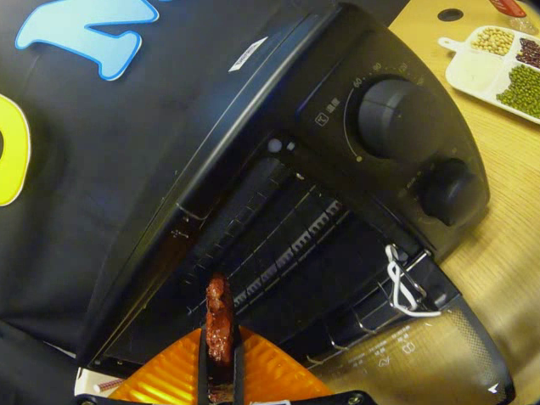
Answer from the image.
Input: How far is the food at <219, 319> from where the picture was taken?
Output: The food at <219, 319> sits about 11.1 cm away.
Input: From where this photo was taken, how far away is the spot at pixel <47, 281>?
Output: Close to 50.0 cm.
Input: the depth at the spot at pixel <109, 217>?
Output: Estimated at 49.2 cm.
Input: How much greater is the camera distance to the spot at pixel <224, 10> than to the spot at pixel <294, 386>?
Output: My estimate is 27.6 cm.
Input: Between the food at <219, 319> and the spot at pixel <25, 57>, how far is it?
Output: Just about 58.9 cm.
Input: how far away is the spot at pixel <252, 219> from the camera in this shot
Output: Somewhere near 35.1 cm.
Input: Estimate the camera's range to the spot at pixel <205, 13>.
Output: It's about 34.8 cm away.
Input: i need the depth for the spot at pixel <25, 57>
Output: 28.1 cm or so.
